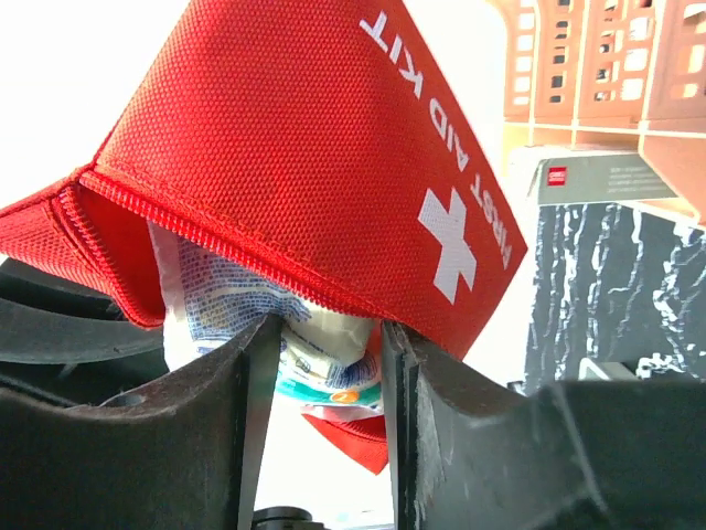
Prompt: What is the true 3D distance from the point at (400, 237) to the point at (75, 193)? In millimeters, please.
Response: ~86 mm.

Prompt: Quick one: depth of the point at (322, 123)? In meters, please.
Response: ~0.115 m.

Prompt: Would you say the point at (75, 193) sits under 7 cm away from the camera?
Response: No.

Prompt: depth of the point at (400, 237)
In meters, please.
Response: ~0.131 m.

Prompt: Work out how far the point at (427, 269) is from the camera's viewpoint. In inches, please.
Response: ~5.5 in.

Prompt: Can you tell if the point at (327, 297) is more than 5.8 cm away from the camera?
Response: Yes.

